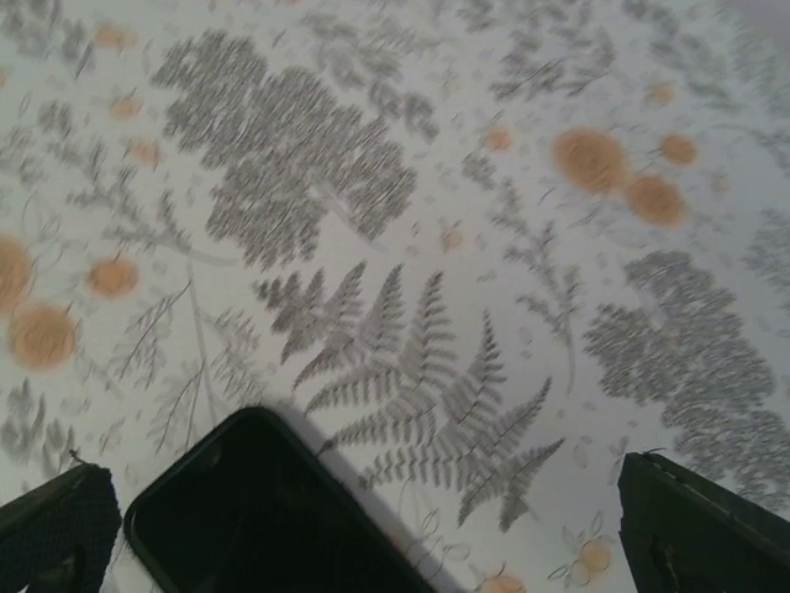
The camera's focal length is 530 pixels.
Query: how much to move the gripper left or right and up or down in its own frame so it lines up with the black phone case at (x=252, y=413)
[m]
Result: left by 0.051 metres / down by 0.068 metres
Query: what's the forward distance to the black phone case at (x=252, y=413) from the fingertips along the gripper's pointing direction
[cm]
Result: about 11.1 centimetres
